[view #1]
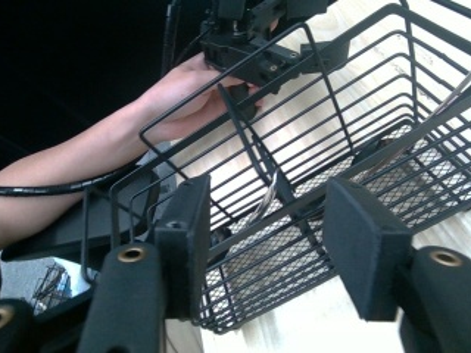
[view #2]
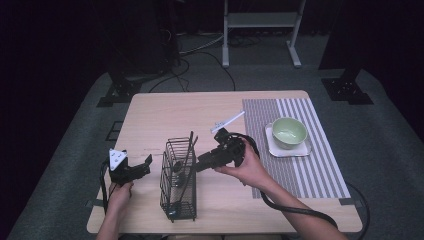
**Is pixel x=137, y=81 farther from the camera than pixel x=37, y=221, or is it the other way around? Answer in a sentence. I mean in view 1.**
Looking at pixel x=137, y=81 and pixel x=37, y=221, the one further back is pixel x=137, y=81.

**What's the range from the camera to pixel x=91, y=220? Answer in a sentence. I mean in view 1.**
Pixel x=91, y=220 is at a depth of 34.7 centimetres.

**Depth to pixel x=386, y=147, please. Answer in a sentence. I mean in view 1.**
Along the camera's viewing axis, pixel x=386, y=147 is 12.9 centimetres out.

